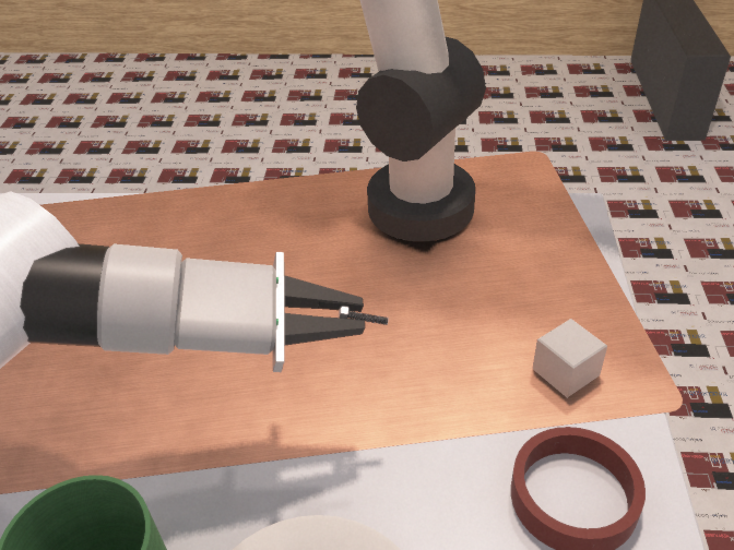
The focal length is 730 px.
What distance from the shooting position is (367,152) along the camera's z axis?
95.56 inches

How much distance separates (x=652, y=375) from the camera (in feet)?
2.050

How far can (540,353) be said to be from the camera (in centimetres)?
61.4

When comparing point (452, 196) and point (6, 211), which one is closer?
point (6, 211)

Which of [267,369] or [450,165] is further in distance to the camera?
[450,165]

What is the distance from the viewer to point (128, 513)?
468 millimetres

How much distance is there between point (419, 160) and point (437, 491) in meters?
0.326

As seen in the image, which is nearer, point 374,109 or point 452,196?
point 374,109

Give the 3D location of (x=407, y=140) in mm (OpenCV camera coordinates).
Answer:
(39, -128, 693)

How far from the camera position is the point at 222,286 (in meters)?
0.478

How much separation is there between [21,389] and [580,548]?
48.1 centimetres

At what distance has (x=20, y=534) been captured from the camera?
1.418 ft

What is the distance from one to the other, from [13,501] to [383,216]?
42.5 centimetres

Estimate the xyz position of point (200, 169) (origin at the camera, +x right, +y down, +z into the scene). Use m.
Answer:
(-0.547, -0.347, 2.397)

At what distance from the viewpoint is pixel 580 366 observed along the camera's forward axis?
0.591m

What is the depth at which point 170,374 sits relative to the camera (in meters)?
0.648

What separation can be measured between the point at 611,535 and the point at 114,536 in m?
0.335

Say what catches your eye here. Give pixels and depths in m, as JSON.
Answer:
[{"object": "bolt", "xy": [347, 314], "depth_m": 0.502}, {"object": "block", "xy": [569, 357], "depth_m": 0.592}]
